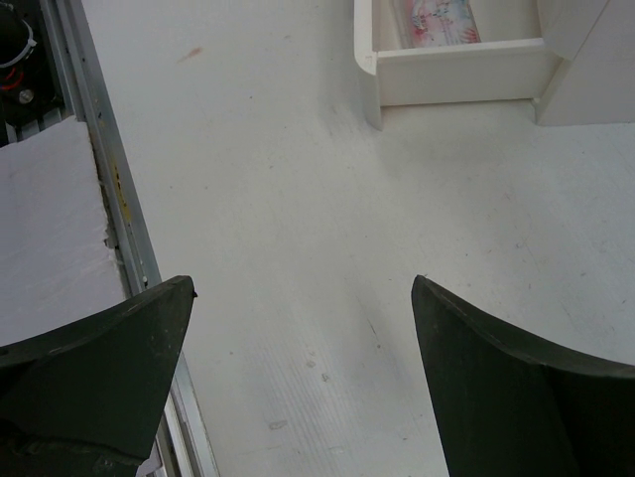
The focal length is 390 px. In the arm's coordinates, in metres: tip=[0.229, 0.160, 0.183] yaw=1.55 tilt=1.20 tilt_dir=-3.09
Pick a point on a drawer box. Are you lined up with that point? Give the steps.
Drawer box: pixel (512, 65)
Spot straight below the gripper: (350, 328)
Gap right in the picture ≈ 0.128 m
Gap up in the picture ≈ 0.179 m
Picture right, in the arm's axes = (cos(yaw), sin(yaw)) = (cos(1.55), sin(1.55)) = (0.021, 1.000)
Picture up, in the arm's axes = (-sin(yaw), cos(yaw)) = (-1.000, 0.021)
Move = gap right * picture right + gap up * picture up = 0.128 * (0.021, 1.000) + 0.179 * (-1.000, 0.021) = (-0.176, 0.132) m
Goal = tip + move = (0.229, 0.160) + (-0.176, 0.132) = (0.053, 0.292) m
Length of the move = sqrt((-0.176)^2 + 0.132^2) = 0.220 m
Lined up (within 0.02 m)? 0.220 >= 0.02, so no
